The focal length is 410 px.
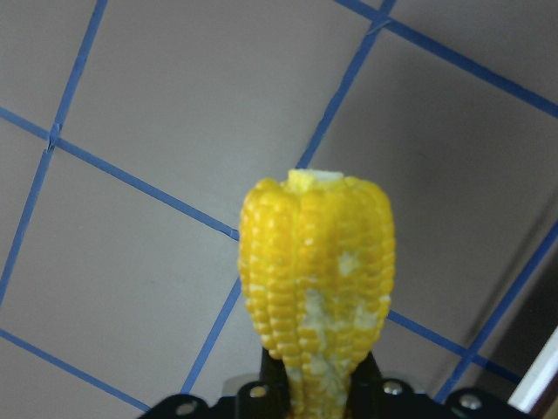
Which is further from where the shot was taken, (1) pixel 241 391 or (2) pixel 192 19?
(2) pixel 192 19

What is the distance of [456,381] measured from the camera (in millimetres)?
436

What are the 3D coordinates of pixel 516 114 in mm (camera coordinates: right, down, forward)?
(210, -86, 371)

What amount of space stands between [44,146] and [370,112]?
0.336 metres

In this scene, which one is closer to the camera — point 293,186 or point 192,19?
point 293,186

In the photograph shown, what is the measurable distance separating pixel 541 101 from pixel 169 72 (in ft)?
1.130

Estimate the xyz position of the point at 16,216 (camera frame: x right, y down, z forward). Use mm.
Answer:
(-300, 9, 451)

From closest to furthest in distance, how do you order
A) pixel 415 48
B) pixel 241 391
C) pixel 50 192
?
pixel 241 391 < pixel 415 48 < pixel 50 192

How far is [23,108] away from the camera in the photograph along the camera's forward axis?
0.420 m

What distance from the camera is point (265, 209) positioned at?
0.122m

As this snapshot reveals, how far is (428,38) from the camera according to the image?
361 mm

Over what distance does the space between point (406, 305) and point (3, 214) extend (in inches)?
17.78

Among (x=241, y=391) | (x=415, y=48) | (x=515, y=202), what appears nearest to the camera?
(x=241, y=391)

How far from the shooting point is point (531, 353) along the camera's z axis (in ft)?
1.386

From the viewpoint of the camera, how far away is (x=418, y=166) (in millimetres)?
390

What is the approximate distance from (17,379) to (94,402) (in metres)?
0.104

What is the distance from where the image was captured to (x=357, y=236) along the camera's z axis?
0.120 meters

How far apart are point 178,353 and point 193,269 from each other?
0.359 ft

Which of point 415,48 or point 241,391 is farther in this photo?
point 415,48

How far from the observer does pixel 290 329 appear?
0.125m

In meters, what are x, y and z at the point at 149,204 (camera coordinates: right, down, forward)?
(-0.142, -0.005, 0.425)

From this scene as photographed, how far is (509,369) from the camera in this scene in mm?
429

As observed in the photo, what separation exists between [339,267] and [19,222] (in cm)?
45.6
